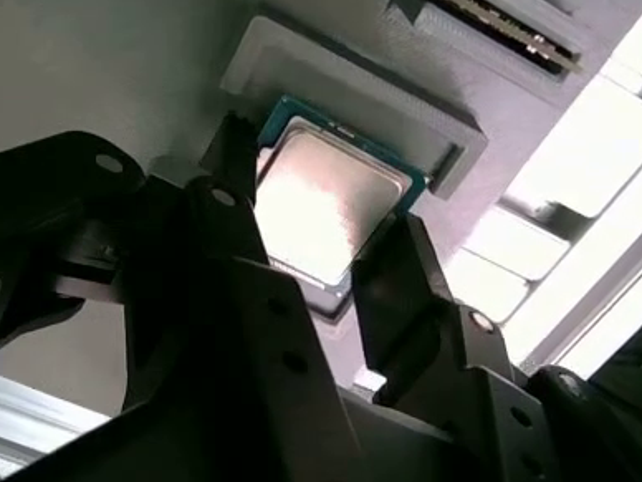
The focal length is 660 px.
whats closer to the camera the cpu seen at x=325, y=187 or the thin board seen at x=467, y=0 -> Of the thin board seen at x=467, y=0 and the cpu seen at x=325, y=187, the one nearer the lens is the thin board.
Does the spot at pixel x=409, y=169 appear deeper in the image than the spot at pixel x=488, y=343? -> yes
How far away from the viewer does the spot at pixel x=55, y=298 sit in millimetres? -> Measured from the camera, the spot at pixel x=55, y=298 is 105 mm away.
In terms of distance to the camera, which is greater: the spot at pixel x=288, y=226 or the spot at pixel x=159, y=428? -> Depth comparison of the spot at pixel x=288, y=226 and the spot at pixel x=159, y=428: the farther is the spot at pixel x=288, y=226.
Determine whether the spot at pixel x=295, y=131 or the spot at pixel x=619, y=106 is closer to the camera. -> Of the spot at pixel x=619, y=106 and the spot at pixel x=295, y=131, the one nearer the lens is the spot at pixel x=295, y=131.
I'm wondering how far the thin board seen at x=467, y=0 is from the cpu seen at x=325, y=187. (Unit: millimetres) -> Taking depth into account, the cpu seen at x=325, y=187 and the thin board seen at x=467, y=0 are 49 mm apart.
